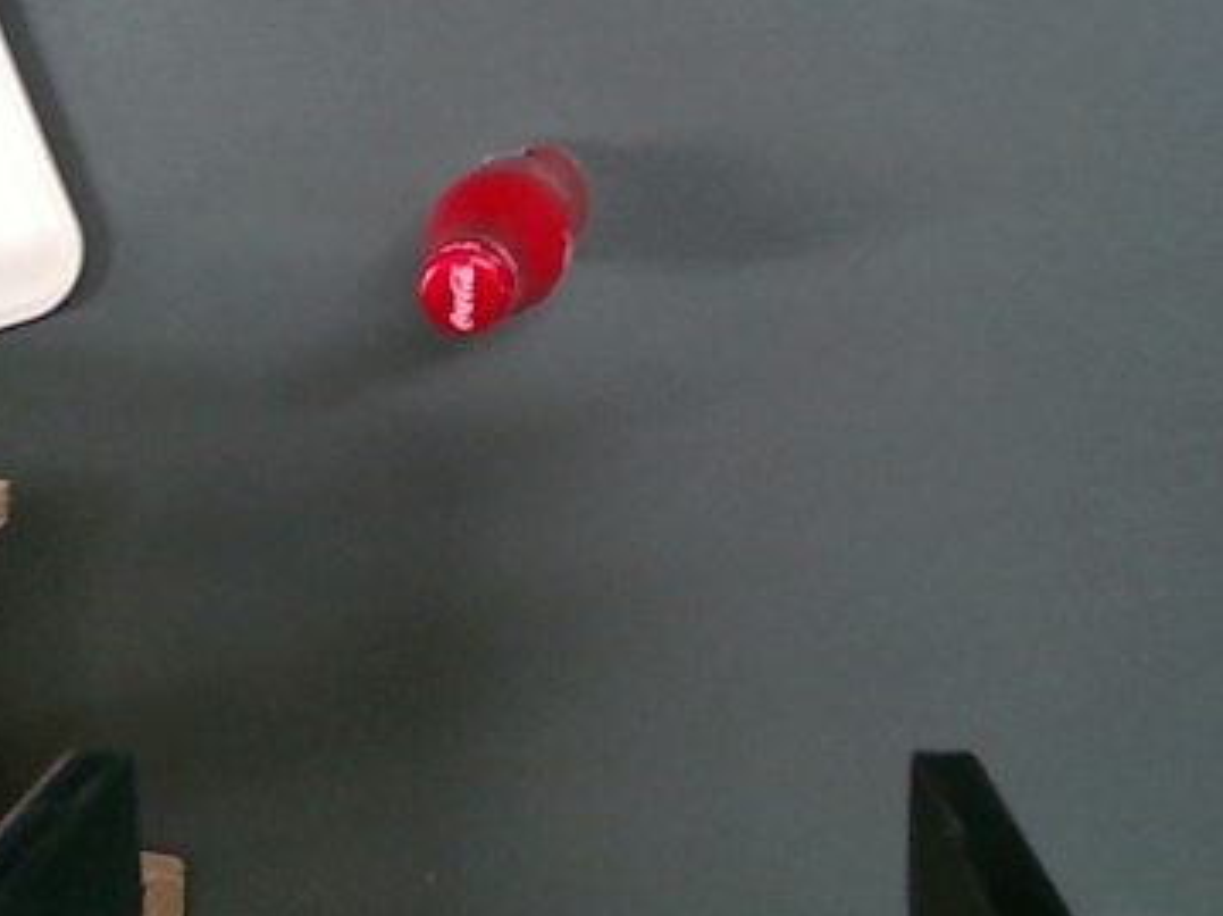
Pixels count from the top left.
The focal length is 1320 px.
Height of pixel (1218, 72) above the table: 0.0 centimeters
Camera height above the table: 57.3 centimeters
